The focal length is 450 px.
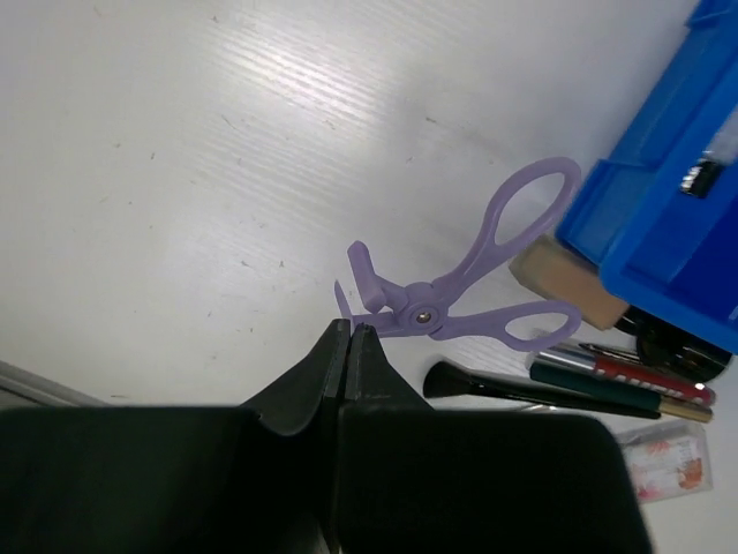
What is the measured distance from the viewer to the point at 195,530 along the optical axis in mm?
29

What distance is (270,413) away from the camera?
0.242ft

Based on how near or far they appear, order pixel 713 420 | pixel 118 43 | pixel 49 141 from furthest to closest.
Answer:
pixel 713 420 > pixel 49 141 > pixel 118 43

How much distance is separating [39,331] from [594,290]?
0.395 m

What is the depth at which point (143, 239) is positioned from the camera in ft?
1.021

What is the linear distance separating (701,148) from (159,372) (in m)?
0.365

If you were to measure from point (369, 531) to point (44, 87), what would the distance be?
13.85 inches

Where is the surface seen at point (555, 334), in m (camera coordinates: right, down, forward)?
(0.123, 0.035, 0.298)

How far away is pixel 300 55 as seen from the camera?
266 millimetres

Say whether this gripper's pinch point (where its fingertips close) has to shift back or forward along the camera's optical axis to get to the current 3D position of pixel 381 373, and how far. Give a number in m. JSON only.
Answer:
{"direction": "back", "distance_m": 0.051}

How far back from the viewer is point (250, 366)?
34.0 centimetres

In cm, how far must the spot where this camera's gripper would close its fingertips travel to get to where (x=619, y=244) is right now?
14.2

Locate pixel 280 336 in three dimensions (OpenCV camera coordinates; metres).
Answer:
(-0.064, 0.040, 0.330)

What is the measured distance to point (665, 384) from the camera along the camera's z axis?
1.020 ft

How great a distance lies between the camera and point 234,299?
1.057 ft

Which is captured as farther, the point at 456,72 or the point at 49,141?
the point at 49,141

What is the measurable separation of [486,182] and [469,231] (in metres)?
0.032

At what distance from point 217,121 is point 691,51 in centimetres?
27.0

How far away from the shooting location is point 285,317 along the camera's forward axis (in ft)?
1.066

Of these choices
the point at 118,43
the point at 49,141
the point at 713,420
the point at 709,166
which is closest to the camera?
the point at 709,166

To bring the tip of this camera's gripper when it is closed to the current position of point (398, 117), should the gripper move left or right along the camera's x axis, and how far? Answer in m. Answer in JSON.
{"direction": "right", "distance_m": 0.024}

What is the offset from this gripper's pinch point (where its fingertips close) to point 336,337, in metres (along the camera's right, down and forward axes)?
(-0.003, -0.001, -0.024)

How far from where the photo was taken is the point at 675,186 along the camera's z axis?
0.201 metres

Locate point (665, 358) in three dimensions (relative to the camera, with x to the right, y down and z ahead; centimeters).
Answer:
(18.4, 4.8, 27.9)

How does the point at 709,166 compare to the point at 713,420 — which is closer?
the point at 709,166

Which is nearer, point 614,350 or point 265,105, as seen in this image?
point 265,105

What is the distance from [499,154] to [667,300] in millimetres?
124
